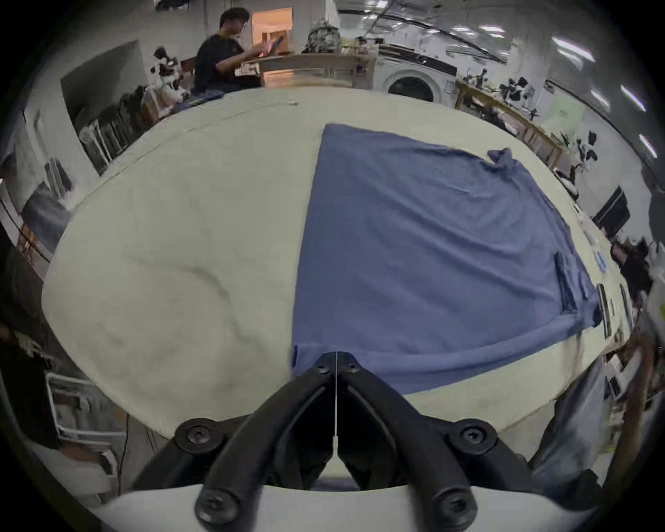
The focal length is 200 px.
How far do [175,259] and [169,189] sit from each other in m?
0.159

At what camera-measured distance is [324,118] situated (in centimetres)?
38.3

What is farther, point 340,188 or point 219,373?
point 340,188

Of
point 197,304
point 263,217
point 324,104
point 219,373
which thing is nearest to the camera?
point 219,373

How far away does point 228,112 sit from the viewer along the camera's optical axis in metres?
0.419

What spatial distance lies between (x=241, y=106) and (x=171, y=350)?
687 mm

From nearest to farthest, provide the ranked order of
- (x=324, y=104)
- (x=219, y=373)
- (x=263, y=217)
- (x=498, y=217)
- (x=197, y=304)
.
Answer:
(x=219, y=373) < (x=197, y=304) < (x=263, y=217) < (x=498, y=217) < (x=324, y=104)

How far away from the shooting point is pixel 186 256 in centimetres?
18.7

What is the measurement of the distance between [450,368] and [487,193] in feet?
1.085

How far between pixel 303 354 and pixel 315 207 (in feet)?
0.536

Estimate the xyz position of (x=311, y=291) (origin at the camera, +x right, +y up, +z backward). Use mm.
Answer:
(-20, -24, -184)

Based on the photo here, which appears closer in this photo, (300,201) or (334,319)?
(334,319)

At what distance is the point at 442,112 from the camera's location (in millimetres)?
575

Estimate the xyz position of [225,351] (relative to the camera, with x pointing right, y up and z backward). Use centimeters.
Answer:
(-9.6, -7.6, -15.0)

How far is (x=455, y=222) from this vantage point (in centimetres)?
24.0

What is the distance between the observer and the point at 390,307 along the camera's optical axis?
0.602 feet

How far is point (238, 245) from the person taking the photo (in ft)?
0.654

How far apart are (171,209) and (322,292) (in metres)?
0.255

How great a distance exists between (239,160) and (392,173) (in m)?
0.251

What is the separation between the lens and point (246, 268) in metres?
0.188

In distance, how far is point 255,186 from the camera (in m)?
0.244

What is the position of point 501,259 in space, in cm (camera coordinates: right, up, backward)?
(24.1, 1.0, -21.5)

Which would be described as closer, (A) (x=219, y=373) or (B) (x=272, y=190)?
(A) (x=219, y=373)
